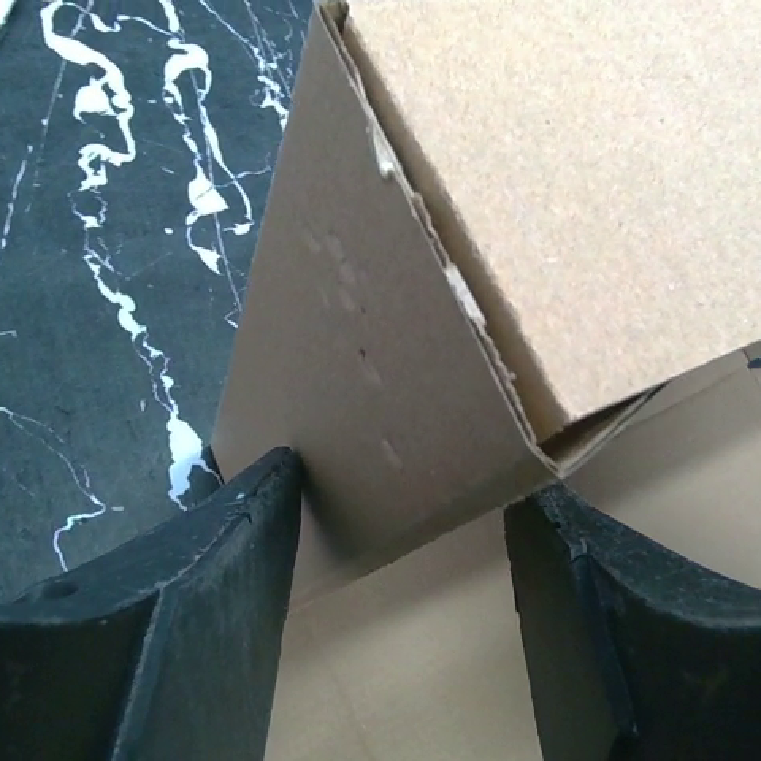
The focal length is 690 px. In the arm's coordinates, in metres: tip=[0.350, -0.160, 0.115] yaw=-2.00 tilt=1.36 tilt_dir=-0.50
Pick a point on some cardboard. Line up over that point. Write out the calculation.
Cardboard: pixel (603, 183)
Where the gripper would land: (399, 468)
Offset right in the image ≈ -0.002 m
Offset up in the image ≈ 0.008 m
Image right, in the arm's axes = (cos(yaw), sin(yaw)) = (cos(-2.00), sin(-2.00)) = (-0.416, -0.909)
Image up, in the arm's axes = (-sin(yaw), cos(yaw)) = (0.909, -0.416)
Move = offset right · image right + offset up · image up = -0.002 · (-0.416, -0.909) + 0.008 · (0.909, -0.416) = (0.008, -0.002) m
Target = tip + move = (0.350, -0.160) + (0.008, -0.002) = (0.358, -0.162) m
Distance to move = √(0.008² + (-0.002)²) = 0.008 m
Lined up already (within 0.02 m)? 0.008 < 0.02, so yes
